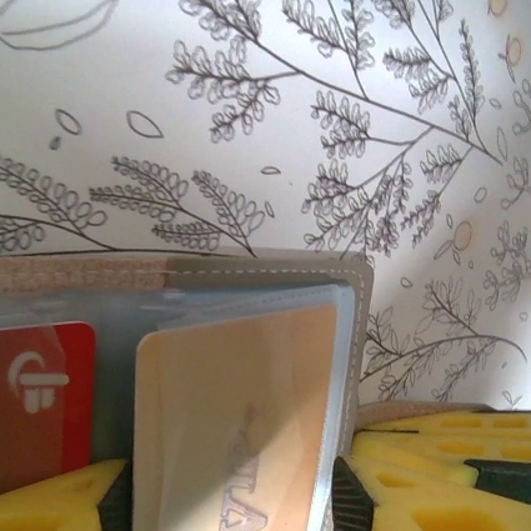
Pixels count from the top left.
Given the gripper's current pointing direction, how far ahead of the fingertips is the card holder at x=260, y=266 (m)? Roughly 0.030 metres ahead of the tips.
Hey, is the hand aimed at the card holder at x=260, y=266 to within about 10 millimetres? No
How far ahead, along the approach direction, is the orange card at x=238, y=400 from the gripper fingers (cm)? Roughly 0.6 centimetres ahead of the tips.
